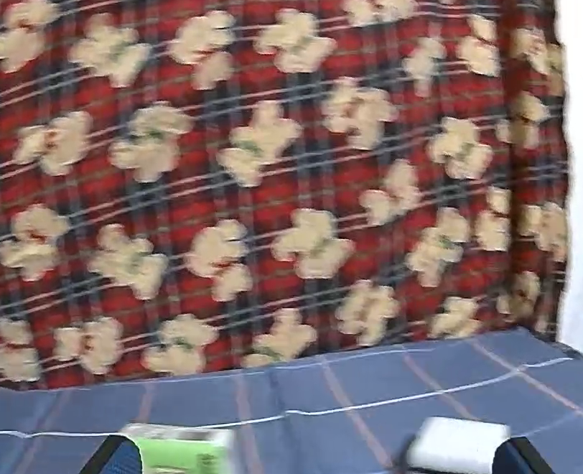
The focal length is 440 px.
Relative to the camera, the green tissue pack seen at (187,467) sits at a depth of 0.213 meters.
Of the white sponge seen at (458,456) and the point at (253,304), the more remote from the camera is the point at (253,304).
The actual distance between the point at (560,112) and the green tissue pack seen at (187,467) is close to 0.538 meters.
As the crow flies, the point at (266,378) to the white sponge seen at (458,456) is 0.222 meters.
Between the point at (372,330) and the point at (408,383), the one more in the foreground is the point at (408,383).
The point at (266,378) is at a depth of 0.412 meters.
